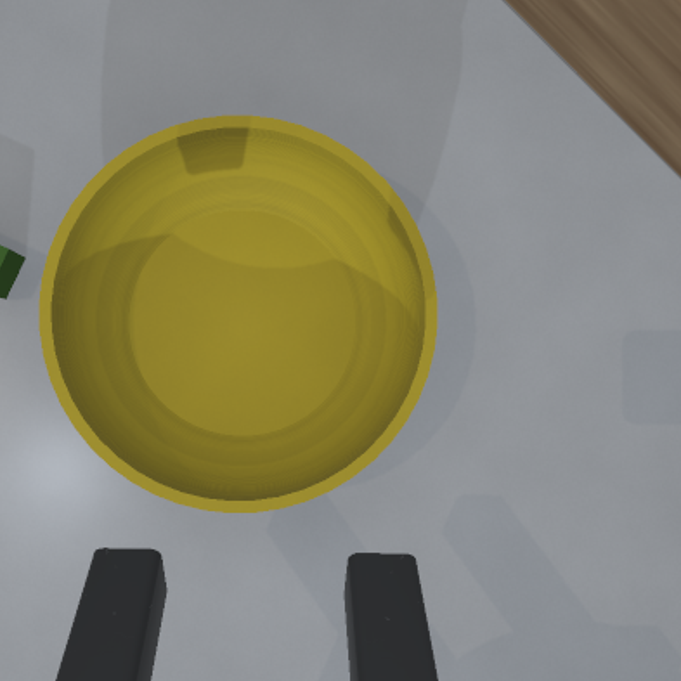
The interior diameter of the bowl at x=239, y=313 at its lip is 8 cm.
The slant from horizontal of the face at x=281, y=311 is 0 degrees.
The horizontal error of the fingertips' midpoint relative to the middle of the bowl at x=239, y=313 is 5 cm.
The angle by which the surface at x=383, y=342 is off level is 52 degrees.
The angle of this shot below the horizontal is 82 degrees.
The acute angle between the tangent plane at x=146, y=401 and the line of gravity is 48 degrees.
